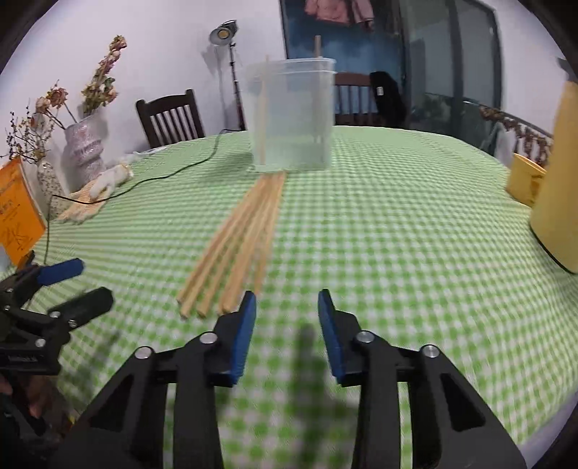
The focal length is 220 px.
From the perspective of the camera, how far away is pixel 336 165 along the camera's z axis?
0.344 meters

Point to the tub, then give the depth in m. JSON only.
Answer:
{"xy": [291, 115], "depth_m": 0.286}

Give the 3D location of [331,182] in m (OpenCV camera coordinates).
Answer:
(0.061, -0.078, 0.297)

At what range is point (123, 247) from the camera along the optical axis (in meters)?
0.225

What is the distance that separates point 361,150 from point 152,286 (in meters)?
0.420

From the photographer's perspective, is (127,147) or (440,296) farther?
(127,147)

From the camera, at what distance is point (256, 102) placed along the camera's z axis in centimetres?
27.8

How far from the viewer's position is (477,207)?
0.728ft

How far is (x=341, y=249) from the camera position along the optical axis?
0.190 metres

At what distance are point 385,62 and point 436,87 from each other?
1.125 m

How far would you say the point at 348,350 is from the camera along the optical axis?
7.4cm

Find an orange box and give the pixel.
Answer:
(16, 213)

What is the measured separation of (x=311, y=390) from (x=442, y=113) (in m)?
2.510

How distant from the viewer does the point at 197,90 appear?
1.251 meters

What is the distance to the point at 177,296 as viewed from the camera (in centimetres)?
16.1

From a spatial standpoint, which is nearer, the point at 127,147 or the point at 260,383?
the point at 260,383

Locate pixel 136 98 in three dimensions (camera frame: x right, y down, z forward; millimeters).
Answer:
(-737, -688, 737)

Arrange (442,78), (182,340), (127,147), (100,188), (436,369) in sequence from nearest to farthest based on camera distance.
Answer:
(436,369)
(182,340)
(100,188)
(127,147)
(442,78)

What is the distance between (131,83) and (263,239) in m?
1.140
